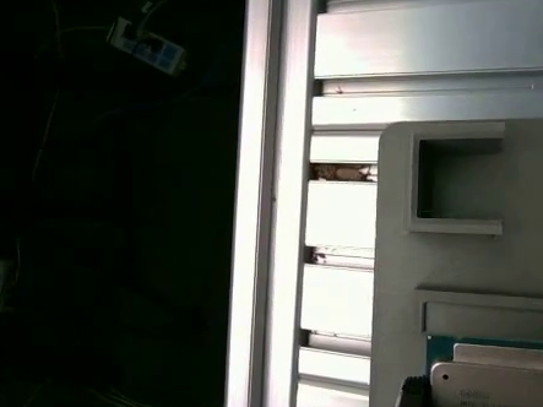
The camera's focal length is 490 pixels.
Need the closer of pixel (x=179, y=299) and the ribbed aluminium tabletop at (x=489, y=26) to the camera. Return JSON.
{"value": "ribbed aluminium tabletop at (x=489, y=26)"}
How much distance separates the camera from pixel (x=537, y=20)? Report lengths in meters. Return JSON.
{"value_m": 0.180}
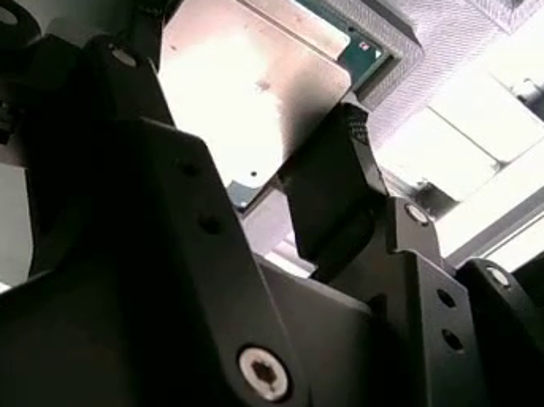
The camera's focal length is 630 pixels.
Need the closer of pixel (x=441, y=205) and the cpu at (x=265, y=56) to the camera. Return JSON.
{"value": "cpu at (x=265, y=56)"}
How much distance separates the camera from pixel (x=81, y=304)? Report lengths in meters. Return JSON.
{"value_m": 0.074}
